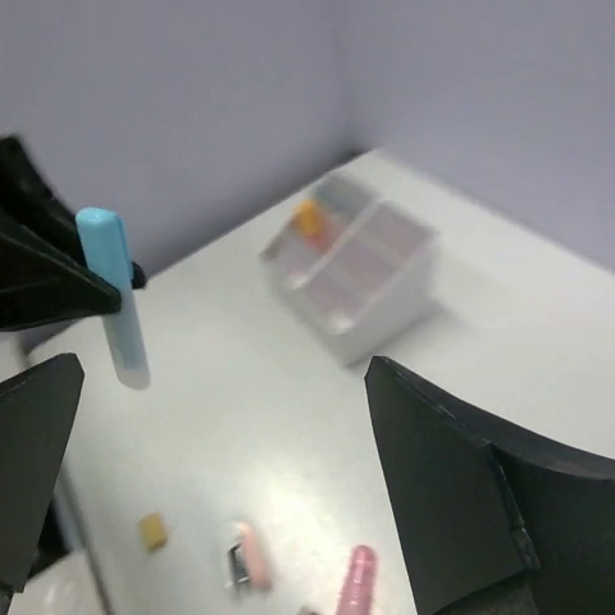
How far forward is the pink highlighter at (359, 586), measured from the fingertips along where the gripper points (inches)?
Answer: 0.7
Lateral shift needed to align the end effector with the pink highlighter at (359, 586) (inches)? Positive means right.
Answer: 4.6
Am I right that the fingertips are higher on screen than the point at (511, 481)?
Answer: yes
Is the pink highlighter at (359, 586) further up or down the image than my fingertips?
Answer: down
